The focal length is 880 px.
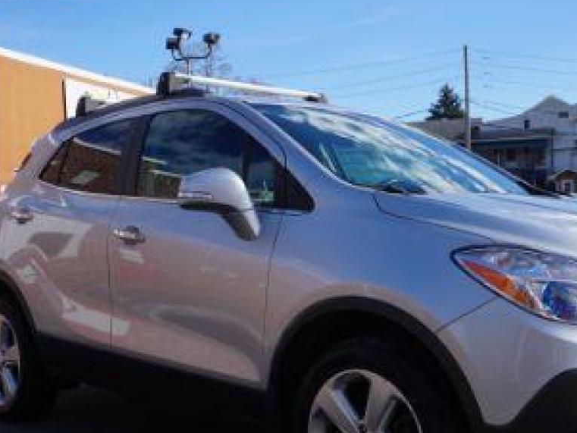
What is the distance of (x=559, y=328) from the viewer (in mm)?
2714

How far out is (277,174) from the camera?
3.66 metres

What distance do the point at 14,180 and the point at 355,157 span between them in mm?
2442

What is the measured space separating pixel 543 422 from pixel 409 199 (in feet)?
3.20

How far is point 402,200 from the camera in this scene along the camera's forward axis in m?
3.26

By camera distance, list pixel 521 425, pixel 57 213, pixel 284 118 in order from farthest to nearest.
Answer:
pixel 57 213 → pixel 284 118 → pixel 521 425

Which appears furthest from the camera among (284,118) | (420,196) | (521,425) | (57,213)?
(57,213)

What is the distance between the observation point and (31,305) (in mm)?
4931

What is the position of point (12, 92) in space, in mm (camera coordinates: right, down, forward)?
(-4941, -2217, 16124)

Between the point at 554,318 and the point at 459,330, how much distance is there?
305 millimetres

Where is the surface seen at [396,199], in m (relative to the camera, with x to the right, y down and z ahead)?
(0.40, -0.06, 3.28)

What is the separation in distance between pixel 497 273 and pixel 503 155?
68.2 m

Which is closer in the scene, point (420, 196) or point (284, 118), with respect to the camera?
point (420, 196)

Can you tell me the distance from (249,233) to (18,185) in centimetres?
224

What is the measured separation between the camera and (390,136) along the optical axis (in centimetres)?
436

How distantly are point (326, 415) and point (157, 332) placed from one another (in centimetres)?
108

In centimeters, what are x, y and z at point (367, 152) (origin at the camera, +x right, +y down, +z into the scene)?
(36, -29, 396)

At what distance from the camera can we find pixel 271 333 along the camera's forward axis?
11.4 ft

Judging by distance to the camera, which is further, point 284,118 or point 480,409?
point 284,118

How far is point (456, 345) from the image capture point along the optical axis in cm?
285

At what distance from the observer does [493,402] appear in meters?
2.78

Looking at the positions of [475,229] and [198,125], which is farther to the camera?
[198,125]

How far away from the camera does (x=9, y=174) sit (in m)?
15.8
